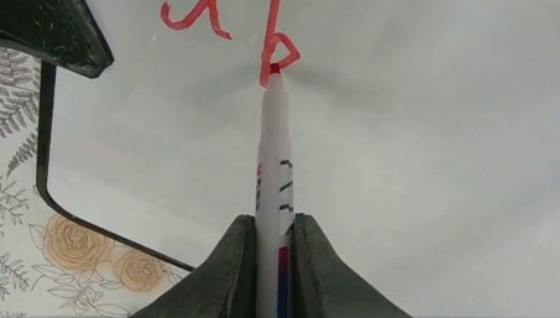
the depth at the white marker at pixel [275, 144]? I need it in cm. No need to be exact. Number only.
15
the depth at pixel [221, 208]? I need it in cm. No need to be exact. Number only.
25
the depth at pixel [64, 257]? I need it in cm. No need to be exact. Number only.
32
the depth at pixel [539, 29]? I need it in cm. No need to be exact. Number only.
14
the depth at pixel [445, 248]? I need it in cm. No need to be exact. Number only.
23
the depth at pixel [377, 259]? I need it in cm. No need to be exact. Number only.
25
